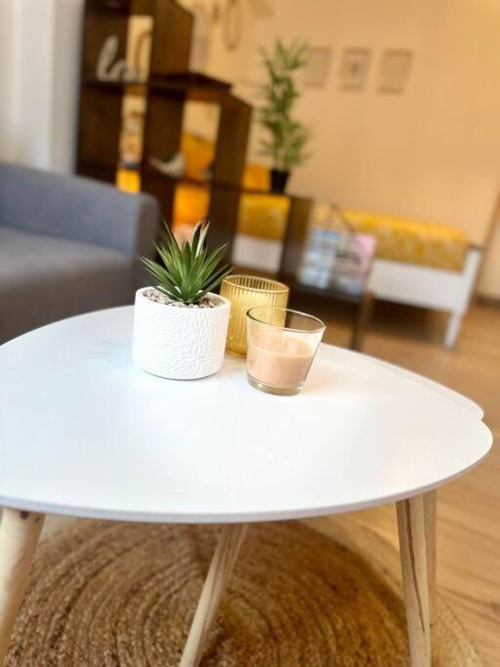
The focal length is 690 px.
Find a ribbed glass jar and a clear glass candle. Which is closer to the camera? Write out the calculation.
Ribbed glass jar: pixel (246, 301), depth ≈ 79.6 cm
Clear glass candle: pixel (280, 349), depth ≈ 72.2 cm
Compare the depths: 72.2 < 79.6
Closer to the camera: clear glass candle
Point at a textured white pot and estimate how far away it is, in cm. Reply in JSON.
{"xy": [179, 338], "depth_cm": 69.4}
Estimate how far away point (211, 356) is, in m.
0.715
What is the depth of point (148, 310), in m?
0.696
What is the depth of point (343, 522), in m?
1.043
